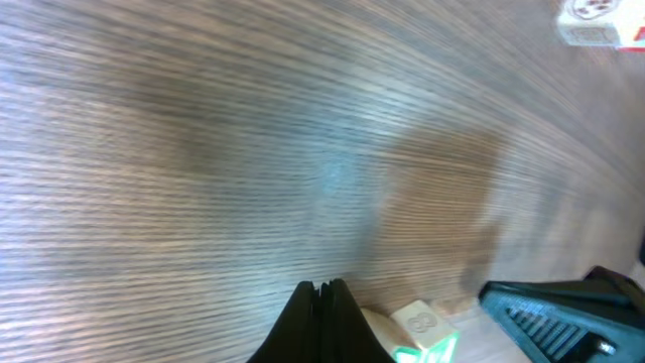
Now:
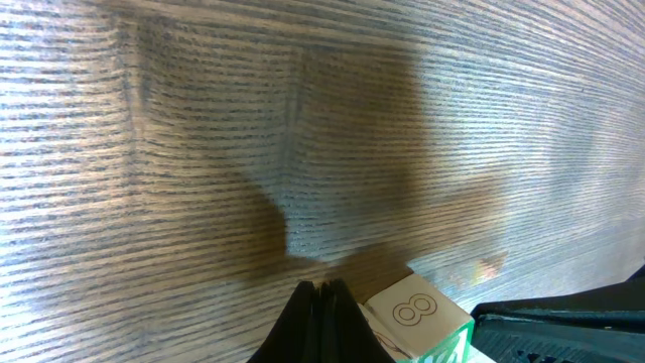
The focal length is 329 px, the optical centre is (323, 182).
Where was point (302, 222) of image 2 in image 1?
[368, 257]
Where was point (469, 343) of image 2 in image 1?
[455, 347]
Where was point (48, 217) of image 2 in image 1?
[267, 242]
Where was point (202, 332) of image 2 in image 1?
hidden
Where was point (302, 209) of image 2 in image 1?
[370, 249]
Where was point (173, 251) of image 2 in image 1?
[307, 267]
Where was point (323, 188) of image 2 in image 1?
[382, 238]
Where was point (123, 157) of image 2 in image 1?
[305, 215]
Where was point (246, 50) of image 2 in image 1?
[367, 165]
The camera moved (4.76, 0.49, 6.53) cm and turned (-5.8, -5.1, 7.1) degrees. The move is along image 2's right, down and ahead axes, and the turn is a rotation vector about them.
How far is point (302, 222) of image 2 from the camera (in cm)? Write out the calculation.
In image 1: (368, 257)
Lens distortion: small
Without the rotation = (368, 257) rotated by (5.8, 5.1, -7.1) degrees = (404, 216)
Disparity in x = 404 - 302 = 102 px
Pixels from centre = 404 - 323 = 81 px
Depth = (focal length * move right - pixels from centre * move ahead) / disparity = (329 * 4.76 - 81 * 6.53) / 102 = (1566.04 - 528.93) / 102 = 1037.11 / 102 = 10.2 cm
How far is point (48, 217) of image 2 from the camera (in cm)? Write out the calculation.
In image 1: (267, 242)
Lens distortion: small
Without the rotation = (267, 242) rotated by (5.8, 5.1, -7.1) degrees = (303, 212)
Disparity in x = 303 - 48 = 255 px
Pixels from centre = 303 - 323 = -20 px
Depth = (focal length * move right - pixels from centre * move ahead) / disparity = (329 * 4.76 - (-20) * 6.53) / 255 = (1566.04 - (-130.6)) / 255 = 1696.64 / 255 = 6.7 cm
